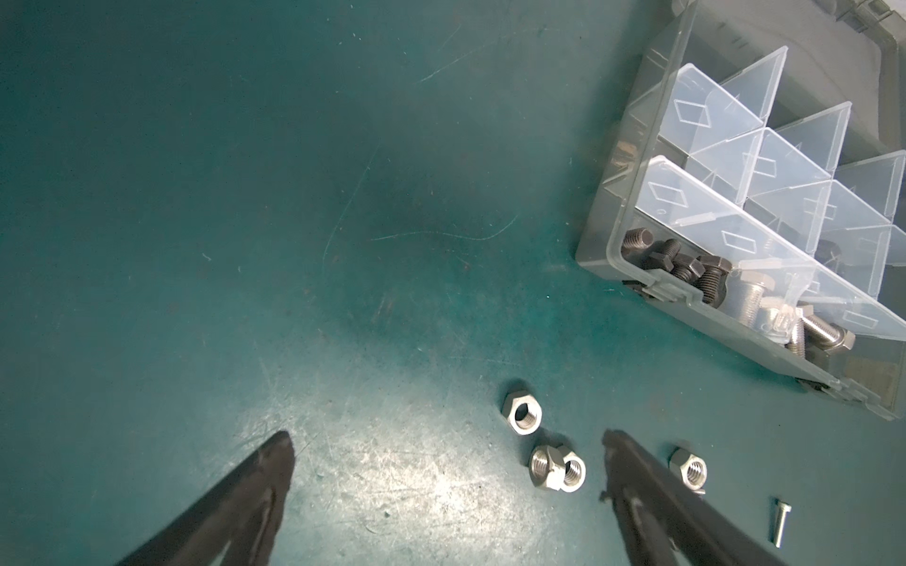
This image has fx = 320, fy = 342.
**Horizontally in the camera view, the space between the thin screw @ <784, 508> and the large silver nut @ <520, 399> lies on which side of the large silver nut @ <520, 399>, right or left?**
right

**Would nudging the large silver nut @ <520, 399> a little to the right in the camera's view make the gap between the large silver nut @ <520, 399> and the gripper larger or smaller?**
larger

